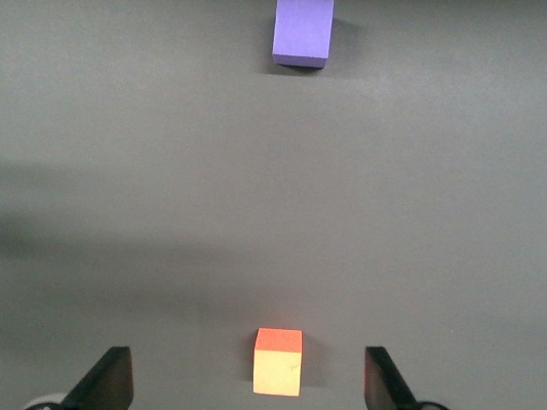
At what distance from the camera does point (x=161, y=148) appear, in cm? Around 52.1 cm
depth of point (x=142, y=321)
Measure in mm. Around 561 mm
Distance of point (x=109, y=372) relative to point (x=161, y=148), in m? Around 0.423 m
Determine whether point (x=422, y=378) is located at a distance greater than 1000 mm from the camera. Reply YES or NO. NO
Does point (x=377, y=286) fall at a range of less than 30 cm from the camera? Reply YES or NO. NO
